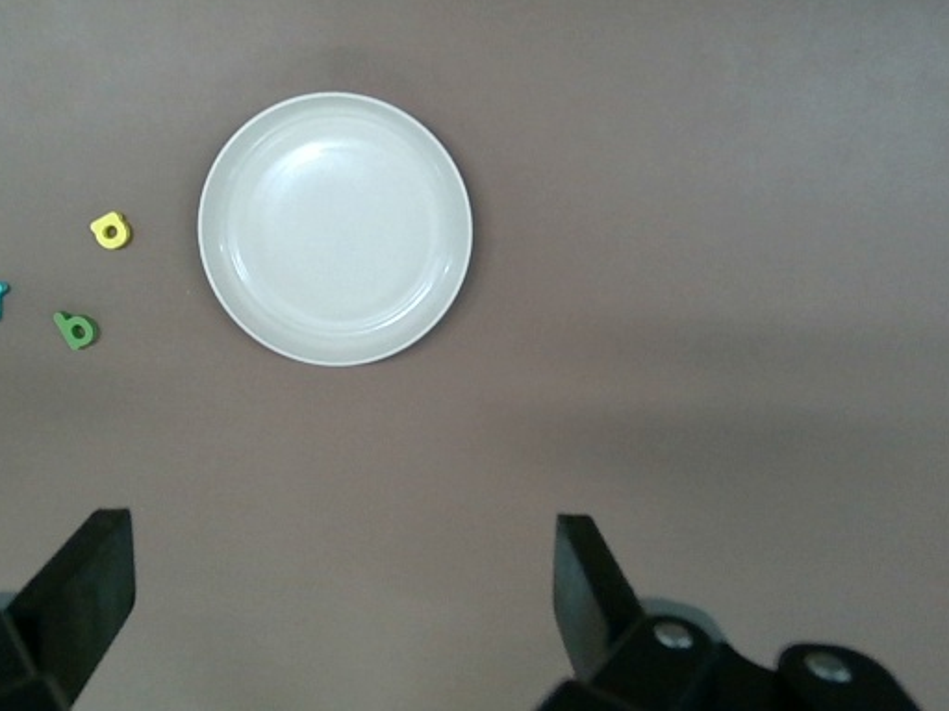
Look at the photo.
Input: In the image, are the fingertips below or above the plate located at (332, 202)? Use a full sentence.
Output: In the image, the fingertips are below the plate located at (332, 202).
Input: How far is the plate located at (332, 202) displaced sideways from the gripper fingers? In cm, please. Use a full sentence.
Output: Measured sideways from the fingers, the position of the plate located at (332, 202) is 3.4 centimetres to the left.
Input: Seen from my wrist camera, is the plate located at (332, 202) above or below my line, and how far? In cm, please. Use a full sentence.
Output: Seen from the wrist camera, the plate located at (332, 202) sits off the gripper axis vertically, at 6.6 centimetres up.
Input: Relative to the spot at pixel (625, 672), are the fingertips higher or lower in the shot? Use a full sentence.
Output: The fingertips are higher in the shot.
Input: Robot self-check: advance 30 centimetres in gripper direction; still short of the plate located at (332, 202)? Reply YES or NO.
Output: YES
